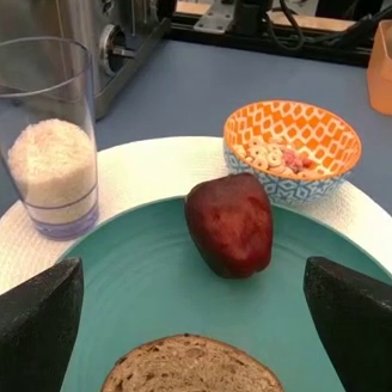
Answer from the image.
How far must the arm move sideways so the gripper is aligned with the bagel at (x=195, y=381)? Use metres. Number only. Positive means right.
0.012
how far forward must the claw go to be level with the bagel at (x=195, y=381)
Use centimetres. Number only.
8.1
